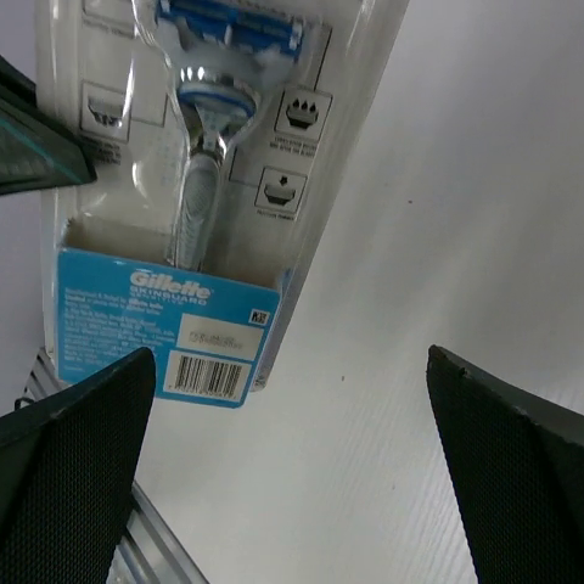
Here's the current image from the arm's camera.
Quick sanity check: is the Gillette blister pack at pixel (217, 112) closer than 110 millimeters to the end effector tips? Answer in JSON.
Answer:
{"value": true}
